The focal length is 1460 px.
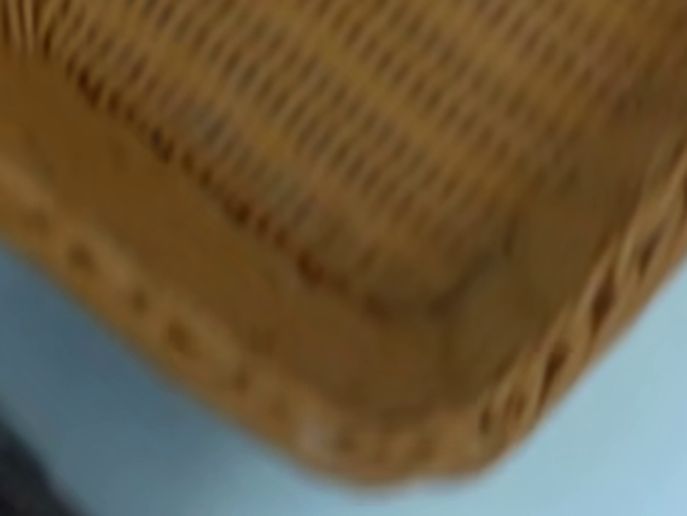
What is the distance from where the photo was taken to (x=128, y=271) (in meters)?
0.277

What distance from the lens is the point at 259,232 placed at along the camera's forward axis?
329mm

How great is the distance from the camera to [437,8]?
12.94 inches

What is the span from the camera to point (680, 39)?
31.8 centimetres

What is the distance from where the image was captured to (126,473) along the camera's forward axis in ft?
1.102

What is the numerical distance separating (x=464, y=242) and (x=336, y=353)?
0.041m

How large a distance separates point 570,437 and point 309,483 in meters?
0.059

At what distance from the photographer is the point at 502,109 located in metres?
0.323

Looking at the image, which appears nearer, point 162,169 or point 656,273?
point 656,273

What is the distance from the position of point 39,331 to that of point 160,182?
0.157ft

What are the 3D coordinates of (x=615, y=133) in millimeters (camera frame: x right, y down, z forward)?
(59, -27, 313)

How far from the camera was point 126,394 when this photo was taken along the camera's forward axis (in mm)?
337

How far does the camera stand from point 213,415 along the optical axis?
1.095 feet

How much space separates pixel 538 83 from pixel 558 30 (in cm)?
1.3

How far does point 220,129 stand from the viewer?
1.093ft

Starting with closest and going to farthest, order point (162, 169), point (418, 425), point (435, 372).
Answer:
point (418, 425) < point (435, 372) < point (162, 169)

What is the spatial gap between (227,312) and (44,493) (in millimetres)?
47

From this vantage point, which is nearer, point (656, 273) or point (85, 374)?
point (656, 273)

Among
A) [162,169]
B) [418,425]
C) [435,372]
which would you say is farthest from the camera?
[162,169]

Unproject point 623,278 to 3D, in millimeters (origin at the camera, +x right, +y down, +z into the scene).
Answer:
(51, 4, 262)

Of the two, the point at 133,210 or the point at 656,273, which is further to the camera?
the point at 133,210

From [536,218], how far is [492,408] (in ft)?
0.220

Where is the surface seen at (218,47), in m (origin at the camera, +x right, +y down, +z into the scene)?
(-0.028, -0.047, 0.335)
